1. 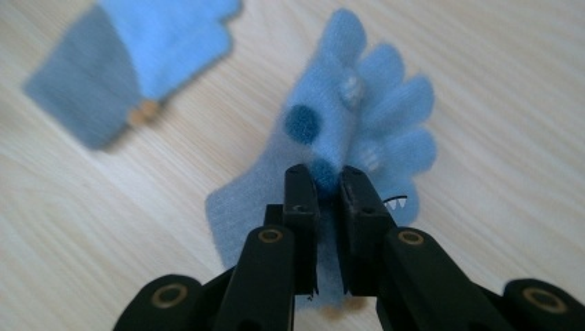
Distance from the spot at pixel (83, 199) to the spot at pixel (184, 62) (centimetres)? 10.0
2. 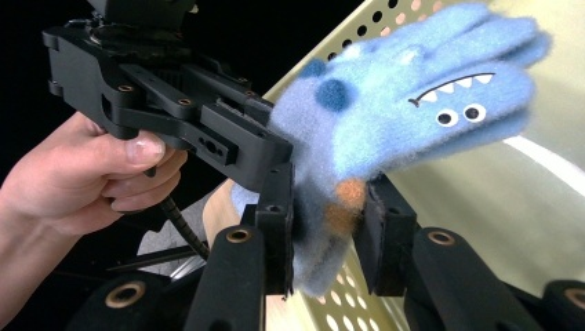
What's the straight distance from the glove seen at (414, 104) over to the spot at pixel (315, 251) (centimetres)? 5.7
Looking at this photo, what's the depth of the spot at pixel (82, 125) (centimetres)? 17.4
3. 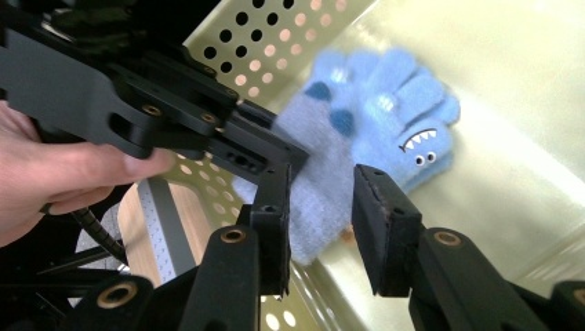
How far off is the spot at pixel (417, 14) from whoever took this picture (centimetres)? 20.6
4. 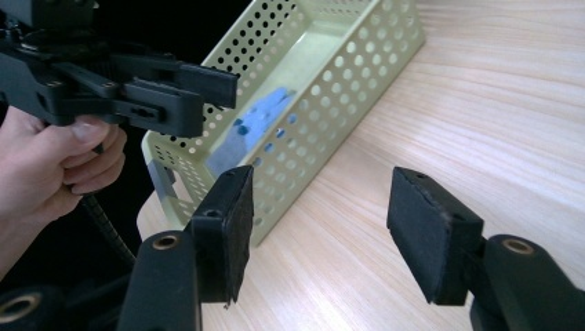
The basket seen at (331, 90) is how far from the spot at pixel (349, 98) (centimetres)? 2.5
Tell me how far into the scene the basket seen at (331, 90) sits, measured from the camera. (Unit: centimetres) 25.1
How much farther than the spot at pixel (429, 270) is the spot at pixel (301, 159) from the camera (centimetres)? 19.2
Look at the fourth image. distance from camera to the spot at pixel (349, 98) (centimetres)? 26.7
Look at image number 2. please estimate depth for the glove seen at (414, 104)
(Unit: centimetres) 9.5
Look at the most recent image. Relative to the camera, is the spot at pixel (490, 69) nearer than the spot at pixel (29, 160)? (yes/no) no
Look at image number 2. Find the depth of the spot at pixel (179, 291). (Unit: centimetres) 5.8
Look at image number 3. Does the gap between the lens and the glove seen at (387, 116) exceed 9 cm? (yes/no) yes
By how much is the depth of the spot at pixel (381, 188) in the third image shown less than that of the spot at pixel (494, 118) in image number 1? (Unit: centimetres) 9.4
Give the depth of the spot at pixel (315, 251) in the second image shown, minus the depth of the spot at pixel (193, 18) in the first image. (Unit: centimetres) -8.0
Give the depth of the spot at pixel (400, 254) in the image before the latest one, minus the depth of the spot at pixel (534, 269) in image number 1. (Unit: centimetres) -9.7
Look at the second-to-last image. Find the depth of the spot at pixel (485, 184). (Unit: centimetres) 15.2
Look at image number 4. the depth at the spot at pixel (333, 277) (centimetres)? 23.4
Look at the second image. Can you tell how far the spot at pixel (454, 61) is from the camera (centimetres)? 8.4
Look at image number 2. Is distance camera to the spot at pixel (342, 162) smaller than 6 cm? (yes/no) no
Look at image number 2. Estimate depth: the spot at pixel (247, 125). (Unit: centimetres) 11.5
